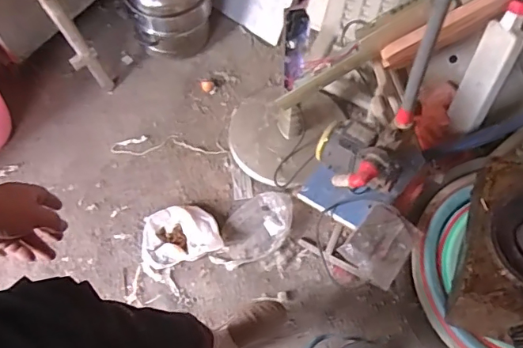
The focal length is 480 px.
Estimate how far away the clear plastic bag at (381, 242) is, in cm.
108.9
